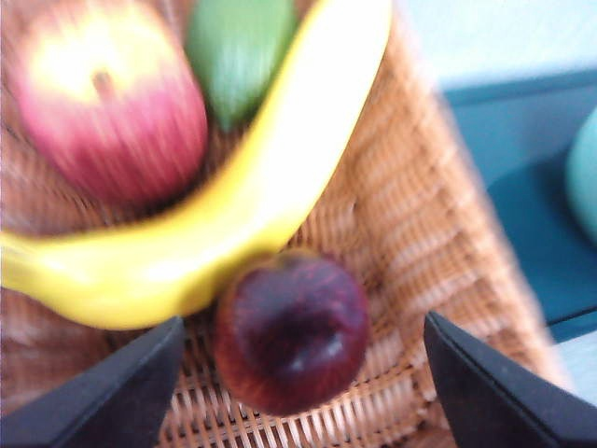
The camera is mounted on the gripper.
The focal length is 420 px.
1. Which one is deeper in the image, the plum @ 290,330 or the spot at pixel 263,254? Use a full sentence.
Comparing the spot at pixel 263,254 with the plum @ 290,330, the object at greater depth is the spot at pixel 263,254.
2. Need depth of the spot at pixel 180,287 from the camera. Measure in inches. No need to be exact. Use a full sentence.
The spot at pixel 180,287 has a depth from the camera of 7 inches.
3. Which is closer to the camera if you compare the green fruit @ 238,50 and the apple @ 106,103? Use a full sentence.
Checking the green fruit @ 238,50 against the apple @ 106,103, the one with less depth is the apple.
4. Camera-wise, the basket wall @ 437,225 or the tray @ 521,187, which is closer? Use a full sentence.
Of the basket wall @ 437,225 and the tray @ 521,187, the camera is closer to the basket wall.
